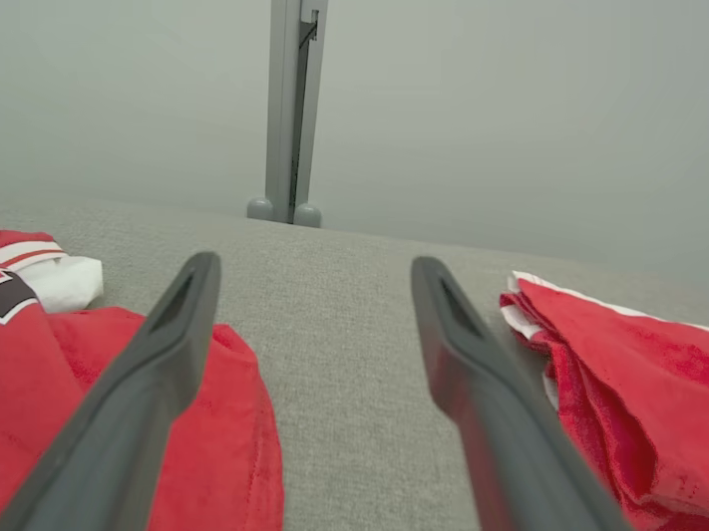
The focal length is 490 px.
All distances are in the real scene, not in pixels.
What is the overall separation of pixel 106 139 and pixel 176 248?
41.1 centimetres

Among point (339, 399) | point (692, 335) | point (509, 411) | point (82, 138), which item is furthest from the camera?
point (82, 138)

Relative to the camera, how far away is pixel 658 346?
0.846 ft

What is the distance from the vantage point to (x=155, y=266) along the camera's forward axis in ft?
1.03

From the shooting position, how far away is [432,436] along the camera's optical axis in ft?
0.76

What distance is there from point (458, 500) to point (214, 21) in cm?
57.0

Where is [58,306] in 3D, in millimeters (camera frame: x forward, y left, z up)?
(240, 153, -21)

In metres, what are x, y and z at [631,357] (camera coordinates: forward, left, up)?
(0.232, -0.127, -0.042)

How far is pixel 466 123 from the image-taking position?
616 millimetres

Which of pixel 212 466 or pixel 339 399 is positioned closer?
pixel 212 466

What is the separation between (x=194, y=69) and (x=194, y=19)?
2.33 inches

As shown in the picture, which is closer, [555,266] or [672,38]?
[555,266]

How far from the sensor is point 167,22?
0.56 meters

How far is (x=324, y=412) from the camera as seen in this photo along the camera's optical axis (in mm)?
233

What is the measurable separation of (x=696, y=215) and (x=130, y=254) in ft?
2.31

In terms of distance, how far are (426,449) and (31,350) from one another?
0.17 metres

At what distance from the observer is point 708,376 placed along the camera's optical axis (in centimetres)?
25.5

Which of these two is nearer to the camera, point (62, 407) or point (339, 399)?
point (62, 407)

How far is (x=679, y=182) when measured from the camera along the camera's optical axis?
64.3 centimetres

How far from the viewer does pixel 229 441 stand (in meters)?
0.20

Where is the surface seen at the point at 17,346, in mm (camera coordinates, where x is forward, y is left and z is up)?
(181, 133, -32)

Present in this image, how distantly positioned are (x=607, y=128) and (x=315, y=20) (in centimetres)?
38.3

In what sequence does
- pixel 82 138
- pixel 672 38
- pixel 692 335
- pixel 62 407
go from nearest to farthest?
pixel 62 407 < pixel 692 335 < pixel 672 38 < pixel 82 138
